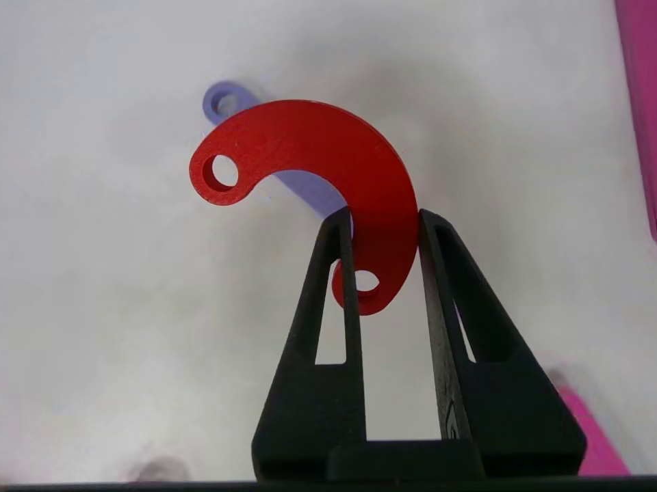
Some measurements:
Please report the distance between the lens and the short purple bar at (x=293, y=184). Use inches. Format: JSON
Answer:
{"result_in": 6.9}
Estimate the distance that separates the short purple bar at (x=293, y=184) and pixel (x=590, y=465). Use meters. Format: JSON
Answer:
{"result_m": 0.151}
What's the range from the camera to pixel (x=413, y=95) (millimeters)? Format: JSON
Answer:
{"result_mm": 170}
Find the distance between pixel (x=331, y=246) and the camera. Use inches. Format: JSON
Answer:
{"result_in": 4.5}
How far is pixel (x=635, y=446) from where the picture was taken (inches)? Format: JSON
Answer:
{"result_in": 6.2}
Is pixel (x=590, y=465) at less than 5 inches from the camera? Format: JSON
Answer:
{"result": false}
